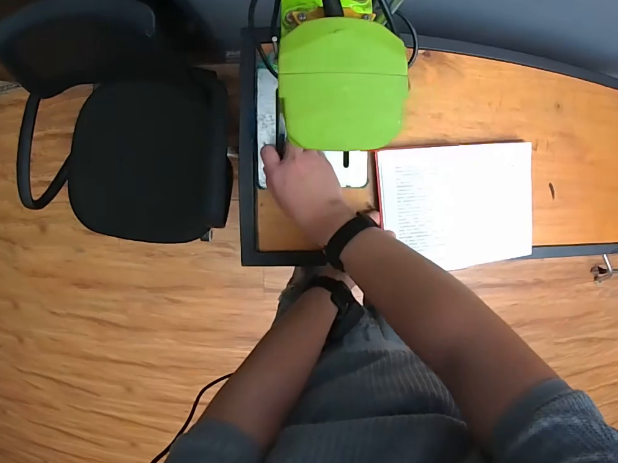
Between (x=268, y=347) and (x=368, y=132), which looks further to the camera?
(x=268, y=347)

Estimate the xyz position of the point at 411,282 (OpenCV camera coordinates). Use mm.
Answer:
(98, 49, 356)

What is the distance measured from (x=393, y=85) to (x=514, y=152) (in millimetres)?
506

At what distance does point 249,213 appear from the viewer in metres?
0.624

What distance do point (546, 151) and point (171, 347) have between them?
65.31 inches

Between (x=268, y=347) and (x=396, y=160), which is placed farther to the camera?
(x=396, y=160)

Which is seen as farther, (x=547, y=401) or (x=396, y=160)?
(x=396, y=160)

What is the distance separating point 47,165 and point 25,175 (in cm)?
82.8

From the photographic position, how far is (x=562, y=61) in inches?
22.70

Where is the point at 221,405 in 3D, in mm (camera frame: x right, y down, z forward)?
(-90, 175, 350)

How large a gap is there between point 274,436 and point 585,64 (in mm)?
844

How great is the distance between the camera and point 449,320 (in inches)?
12.76

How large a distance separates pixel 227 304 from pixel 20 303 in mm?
1115

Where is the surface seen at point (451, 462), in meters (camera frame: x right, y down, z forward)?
(0.117, 0.196, 0.261)

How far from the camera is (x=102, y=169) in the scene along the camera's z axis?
0.932 metres

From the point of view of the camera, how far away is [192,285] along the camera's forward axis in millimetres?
1545

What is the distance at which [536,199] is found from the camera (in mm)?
640

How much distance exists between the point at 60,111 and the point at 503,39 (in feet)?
5.637

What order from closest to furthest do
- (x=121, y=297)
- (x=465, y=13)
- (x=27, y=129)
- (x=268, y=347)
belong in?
(x=268, y=347) < (x=465, y=13) < (x=27, y=129) < (x=121, y=297)

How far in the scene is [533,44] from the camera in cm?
56.3

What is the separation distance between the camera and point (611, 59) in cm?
56.6

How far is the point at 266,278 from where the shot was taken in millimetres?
1555

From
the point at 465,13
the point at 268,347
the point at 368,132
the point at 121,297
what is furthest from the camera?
the point at 121,297
